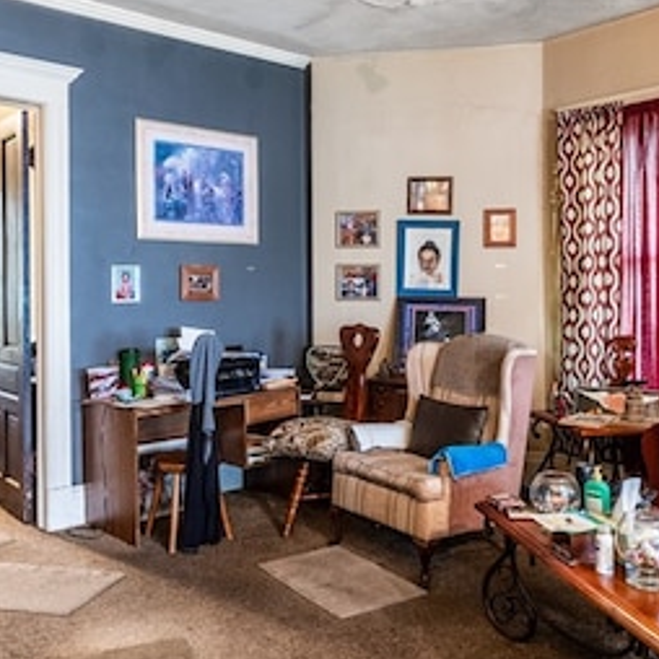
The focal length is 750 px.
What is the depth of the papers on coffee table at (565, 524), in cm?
240.1
